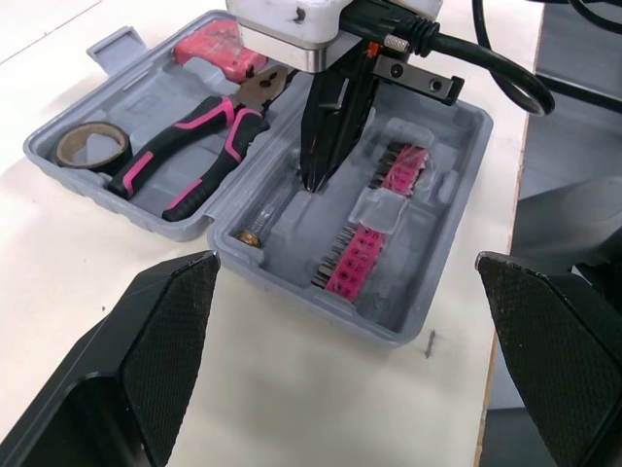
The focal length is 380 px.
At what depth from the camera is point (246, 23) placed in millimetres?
137

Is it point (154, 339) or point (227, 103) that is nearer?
point (154, 339)

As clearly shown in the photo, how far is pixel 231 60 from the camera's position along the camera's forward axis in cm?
28.6

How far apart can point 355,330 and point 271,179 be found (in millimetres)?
105

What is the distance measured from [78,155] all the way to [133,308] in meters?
0.209

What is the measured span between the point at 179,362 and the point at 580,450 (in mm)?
72

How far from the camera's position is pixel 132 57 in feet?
0.903

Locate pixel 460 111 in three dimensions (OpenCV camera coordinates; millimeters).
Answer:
(109, -90, 285)

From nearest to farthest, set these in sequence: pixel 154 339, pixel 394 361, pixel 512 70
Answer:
pixel 154 339 < pixel 512 70 < pixel 394 361

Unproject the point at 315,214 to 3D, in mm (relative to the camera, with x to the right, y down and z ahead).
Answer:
(1, -11, 231)

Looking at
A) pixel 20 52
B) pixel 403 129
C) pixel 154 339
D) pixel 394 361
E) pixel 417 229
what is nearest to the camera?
pixel 154 339

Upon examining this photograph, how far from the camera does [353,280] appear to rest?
0.652ft

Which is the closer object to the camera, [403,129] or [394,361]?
[394,361]

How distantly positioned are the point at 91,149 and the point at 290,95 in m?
0.135

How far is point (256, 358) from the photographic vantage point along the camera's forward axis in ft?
0.613

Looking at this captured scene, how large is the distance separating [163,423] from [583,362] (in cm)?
7.3

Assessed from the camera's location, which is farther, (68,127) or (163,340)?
(68,127)

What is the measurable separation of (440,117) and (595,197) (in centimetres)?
19.1

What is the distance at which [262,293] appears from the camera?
0.673 ft

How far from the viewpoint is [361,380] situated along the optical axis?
0.614 feet

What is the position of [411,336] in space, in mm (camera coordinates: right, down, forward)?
(46, 49, 180)

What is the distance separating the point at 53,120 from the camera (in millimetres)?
233

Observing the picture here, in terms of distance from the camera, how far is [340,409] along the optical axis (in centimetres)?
17.9
